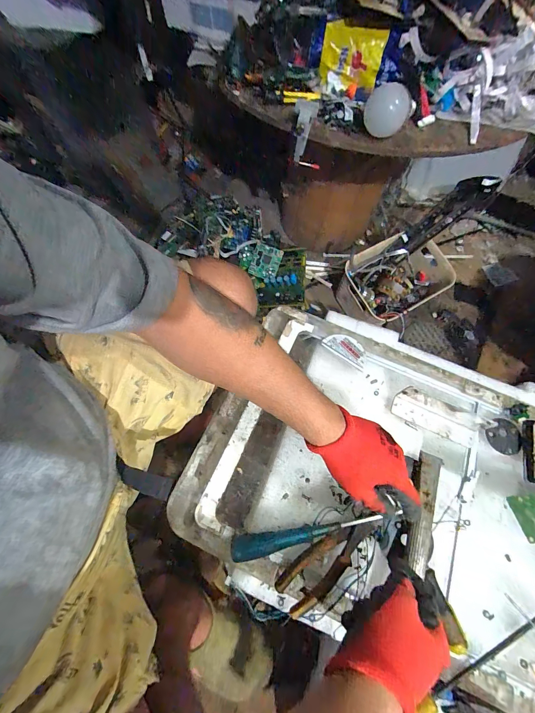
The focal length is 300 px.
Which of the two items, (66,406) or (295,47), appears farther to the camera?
(295,47)

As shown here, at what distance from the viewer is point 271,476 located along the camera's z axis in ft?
1.42

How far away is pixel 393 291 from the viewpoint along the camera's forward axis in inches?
31.67

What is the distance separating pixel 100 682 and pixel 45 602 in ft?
0.36

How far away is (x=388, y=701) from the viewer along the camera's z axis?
221mm

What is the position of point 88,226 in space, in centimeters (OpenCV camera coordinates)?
(-14.0, -10.1, 23.1)

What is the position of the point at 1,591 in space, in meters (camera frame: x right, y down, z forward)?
(-0.197, 0.174, 0.219)

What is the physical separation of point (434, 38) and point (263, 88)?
0.29m

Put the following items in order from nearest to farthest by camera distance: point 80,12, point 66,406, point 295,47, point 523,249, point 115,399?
point 66,406
point 115,399
point 295,47
point 80,12
point 523,249

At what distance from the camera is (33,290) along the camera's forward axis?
210mm

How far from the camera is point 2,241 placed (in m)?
0.19

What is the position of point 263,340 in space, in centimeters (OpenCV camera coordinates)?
(-0.5, -1.7, 31.1)

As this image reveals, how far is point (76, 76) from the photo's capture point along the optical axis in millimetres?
846

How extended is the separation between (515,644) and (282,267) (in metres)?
0.86

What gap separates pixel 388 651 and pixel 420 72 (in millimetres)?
786

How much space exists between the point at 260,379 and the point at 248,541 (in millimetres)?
230

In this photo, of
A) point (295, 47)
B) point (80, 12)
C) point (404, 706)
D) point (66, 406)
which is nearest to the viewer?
point (404, 706)

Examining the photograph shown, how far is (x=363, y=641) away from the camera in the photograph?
0.25 metres

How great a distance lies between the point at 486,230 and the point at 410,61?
0.84m

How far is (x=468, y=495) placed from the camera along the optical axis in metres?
0.43

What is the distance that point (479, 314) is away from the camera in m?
0.95

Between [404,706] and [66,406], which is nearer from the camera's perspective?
[404,706]
